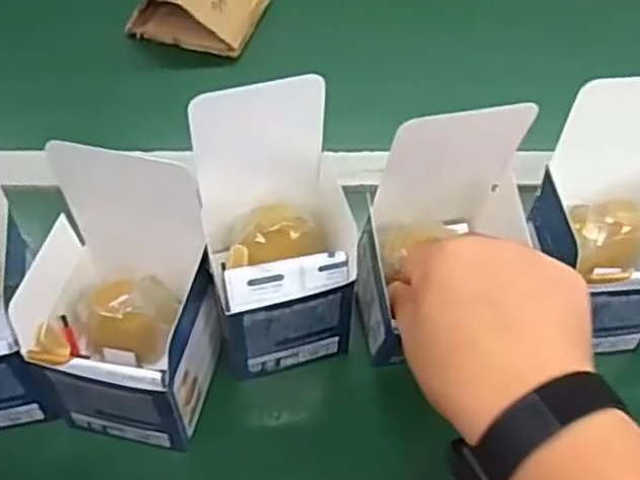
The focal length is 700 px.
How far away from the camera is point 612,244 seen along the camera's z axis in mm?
453

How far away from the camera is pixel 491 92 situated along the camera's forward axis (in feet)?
3.098

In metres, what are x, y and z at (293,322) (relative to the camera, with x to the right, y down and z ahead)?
(-0.017, 0.051, 0.435)

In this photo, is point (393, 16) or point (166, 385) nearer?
point (166, 385)

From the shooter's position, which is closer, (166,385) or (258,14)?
(166,385)

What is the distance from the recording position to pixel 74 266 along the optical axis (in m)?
0.418

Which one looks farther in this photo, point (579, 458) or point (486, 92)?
point (486, 92)

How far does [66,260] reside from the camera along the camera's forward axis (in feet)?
1.345

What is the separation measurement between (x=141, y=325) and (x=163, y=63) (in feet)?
1.261

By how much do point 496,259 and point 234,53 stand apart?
1.374ft

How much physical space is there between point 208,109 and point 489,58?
636mm

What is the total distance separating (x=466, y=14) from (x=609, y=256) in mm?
538

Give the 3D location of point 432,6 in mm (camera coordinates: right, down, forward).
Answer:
(145, -299, 891)

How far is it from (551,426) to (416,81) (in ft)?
2.344

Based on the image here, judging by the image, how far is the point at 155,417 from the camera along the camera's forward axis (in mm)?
410

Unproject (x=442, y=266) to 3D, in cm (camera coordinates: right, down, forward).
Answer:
(6.0, 1.3, 34.1)

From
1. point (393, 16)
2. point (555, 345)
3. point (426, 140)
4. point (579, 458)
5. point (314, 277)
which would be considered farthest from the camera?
point (393, 16)

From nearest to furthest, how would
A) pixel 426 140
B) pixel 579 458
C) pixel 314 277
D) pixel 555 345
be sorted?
pixel 579 458, pixel 555 345, pixel 426 140, pixel 314 277

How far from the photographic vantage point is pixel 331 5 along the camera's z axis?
2.845 ft

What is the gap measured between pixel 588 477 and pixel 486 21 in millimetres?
746

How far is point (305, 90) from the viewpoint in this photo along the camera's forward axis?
15.78 inches

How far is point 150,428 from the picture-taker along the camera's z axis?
1.412 feet

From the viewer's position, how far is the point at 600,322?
45.5 centimetres
